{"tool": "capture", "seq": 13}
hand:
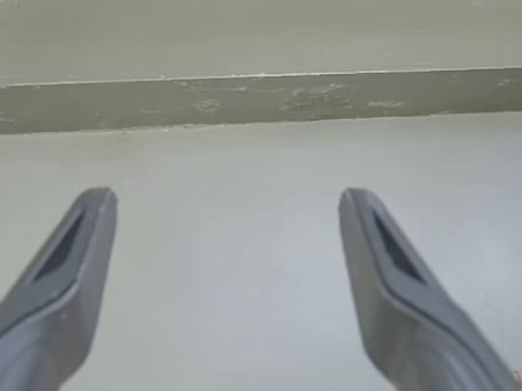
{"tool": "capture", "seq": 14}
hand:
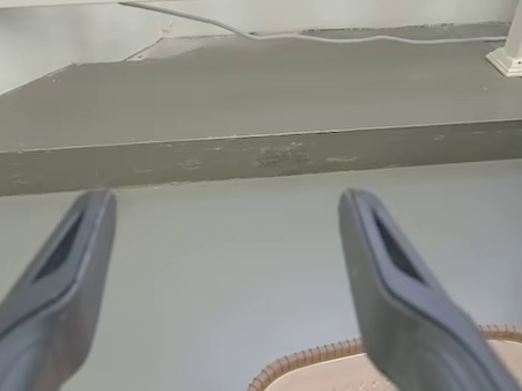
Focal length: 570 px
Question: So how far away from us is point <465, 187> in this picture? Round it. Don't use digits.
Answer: eighty-six centimetres

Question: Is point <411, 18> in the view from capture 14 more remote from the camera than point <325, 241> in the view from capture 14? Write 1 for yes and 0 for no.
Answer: 1

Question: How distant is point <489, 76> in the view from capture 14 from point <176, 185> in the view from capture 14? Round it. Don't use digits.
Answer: fifty-five centimetres

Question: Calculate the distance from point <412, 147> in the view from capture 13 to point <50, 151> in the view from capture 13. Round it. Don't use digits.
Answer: forty-five centimetres

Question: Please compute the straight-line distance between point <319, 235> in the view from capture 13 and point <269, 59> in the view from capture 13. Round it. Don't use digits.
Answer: twenty-two centimetres

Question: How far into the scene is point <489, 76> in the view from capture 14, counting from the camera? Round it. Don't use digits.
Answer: ninety-seven centimetres

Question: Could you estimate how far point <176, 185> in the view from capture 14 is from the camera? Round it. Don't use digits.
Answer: eighty-three centimetres

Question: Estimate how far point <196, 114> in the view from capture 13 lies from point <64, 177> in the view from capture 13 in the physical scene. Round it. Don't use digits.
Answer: eighteen centimetres

